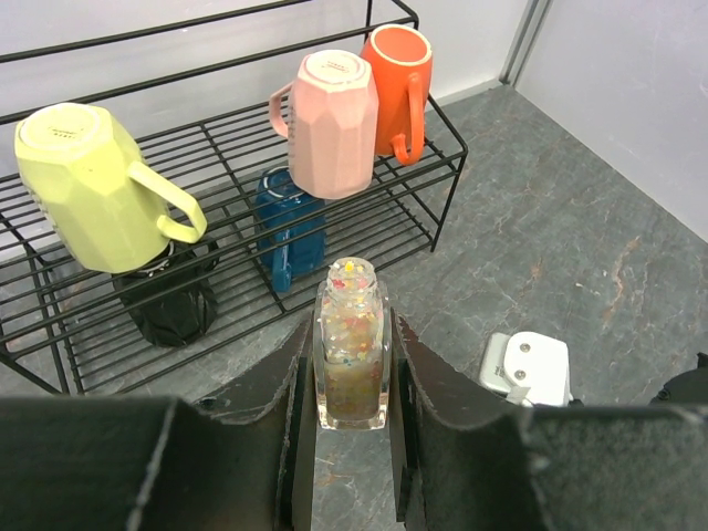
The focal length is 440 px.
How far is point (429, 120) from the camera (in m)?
0.726
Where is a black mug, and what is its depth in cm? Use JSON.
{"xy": [180, 315], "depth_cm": 42.7}
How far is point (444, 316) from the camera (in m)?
0.517
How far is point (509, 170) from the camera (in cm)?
67.3
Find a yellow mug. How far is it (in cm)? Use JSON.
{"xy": [84, 172], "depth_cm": 28.2}
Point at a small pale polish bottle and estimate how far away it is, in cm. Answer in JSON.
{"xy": [352, 312], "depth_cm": 11.6}
